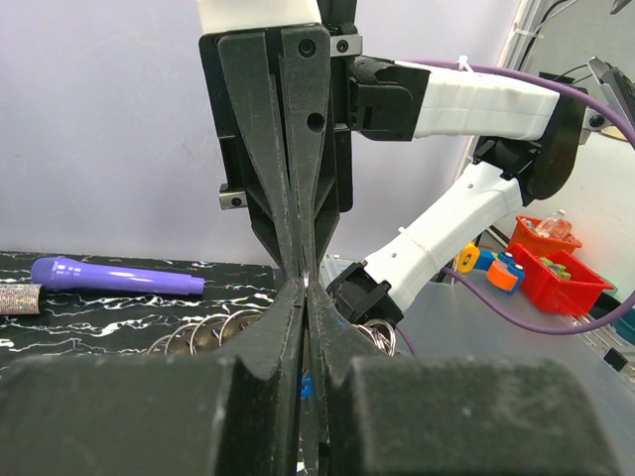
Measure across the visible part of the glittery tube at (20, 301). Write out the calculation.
True span ≈ 3.8 cm
Edges: (20, 284), (20, 313)
Apparent span = 313 − 284 = 29 px
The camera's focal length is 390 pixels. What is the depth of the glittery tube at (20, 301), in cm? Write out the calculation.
Depth = focal length × true span ÷ apparent span = 390 × 3.8 ÷ 29 = 51.1 cm
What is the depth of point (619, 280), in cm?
206.8
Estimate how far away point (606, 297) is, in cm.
196.8
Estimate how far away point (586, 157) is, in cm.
233.2
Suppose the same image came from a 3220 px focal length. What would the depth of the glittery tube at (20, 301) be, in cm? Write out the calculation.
Depth = focal length × true span ÷ apparent span = 3220 × 3.8 ÷ 29 = 421.9 cm
